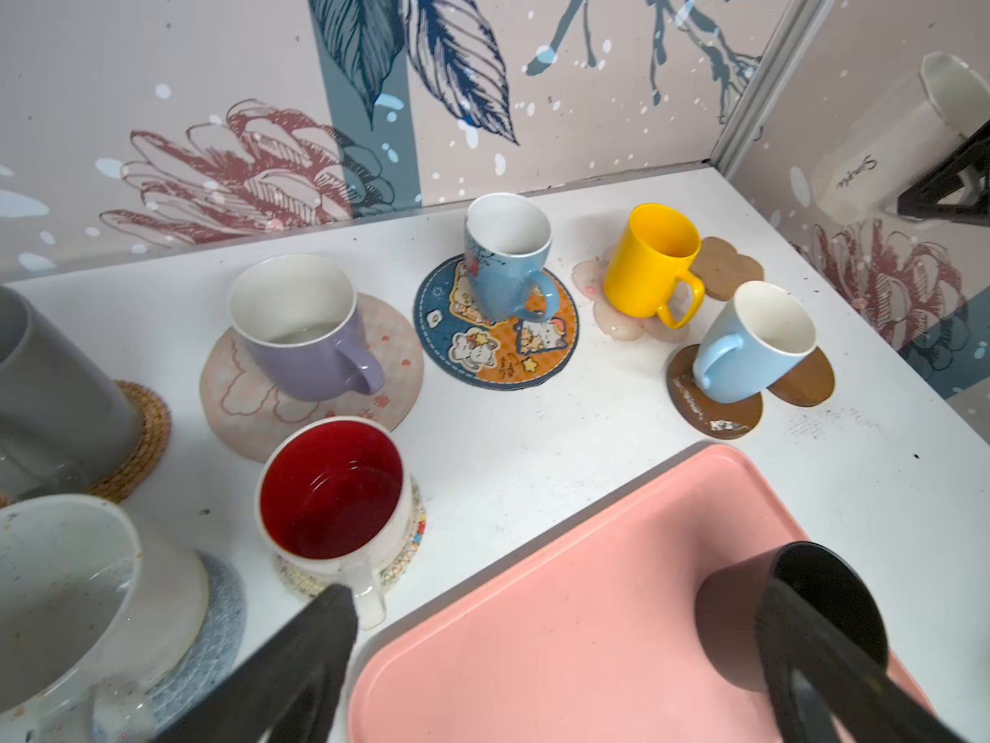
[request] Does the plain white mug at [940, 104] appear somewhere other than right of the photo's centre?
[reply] no
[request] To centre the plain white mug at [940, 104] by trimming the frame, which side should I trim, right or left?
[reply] left
